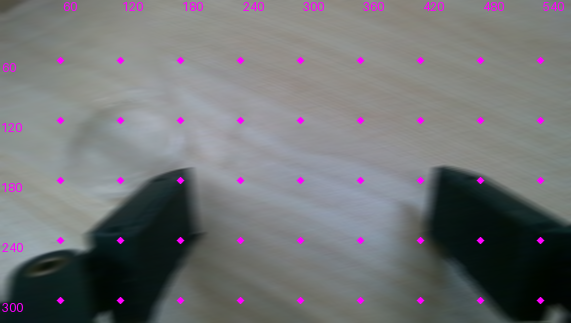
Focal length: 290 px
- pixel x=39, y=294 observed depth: 1.9 inches
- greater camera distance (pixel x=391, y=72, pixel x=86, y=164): pixel x=391, y=72
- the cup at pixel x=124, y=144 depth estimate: 4.6 inches
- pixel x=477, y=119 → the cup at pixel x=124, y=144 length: 5.8 inches
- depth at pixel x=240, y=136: 4.7 inches
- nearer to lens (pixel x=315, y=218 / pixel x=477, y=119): pixel x=315, y=218
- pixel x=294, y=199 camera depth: 4.2 inches
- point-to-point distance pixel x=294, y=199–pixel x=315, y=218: 0.4 inches
